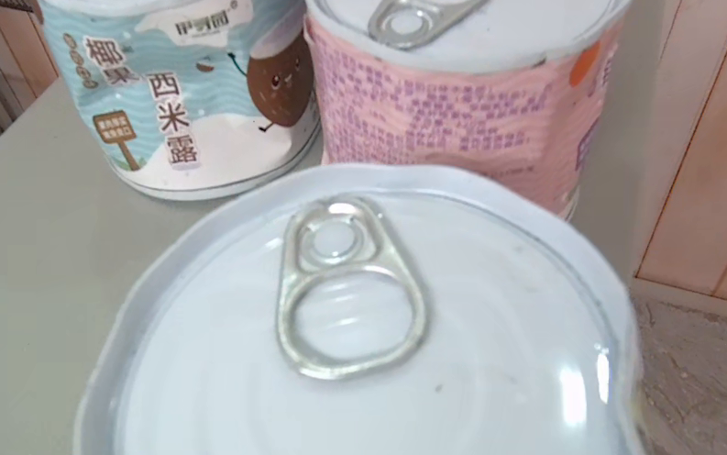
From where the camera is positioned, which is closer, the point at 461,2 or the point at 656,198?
the point at 461,2

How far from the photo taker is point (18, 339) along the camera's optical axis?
16.3 centimetres

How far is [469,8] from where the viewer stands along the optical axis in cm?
13.5

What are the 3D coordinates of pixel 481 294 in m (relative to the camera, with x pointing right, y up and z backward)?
(0.017, -0.009, -0.088)

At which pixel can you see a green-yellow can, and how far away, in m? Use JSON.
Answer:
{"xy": [366, 450], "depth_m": 0.075}

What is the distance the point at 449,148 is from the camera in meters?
0.137

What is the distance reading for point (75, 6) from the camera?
0.150 meters

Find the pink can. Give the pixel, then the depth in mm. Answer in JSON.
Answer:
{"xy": [467, 61], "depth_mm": 125}

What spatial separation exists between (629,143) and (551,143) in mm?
69

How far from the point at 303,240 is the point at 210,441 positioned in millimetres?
33

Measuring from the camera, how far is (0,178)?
205 millimetres

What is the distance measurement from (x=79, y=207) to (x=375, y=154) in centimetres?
10.2

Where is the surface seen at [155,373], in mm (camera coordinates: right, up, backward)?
(-30, -20, -87)

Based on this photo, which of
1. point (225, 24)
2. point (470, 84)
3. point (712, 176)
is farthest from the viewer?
point (712, 176)

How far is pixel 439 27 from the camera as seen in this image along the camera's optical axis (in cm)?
13.2

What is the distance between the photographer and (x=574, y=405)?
0.248ft

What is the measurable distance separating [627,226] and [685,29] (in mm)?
356

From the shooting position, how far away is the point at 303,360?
84 millimetres

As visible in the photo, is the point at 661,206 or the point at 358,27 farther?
the point at 661,206
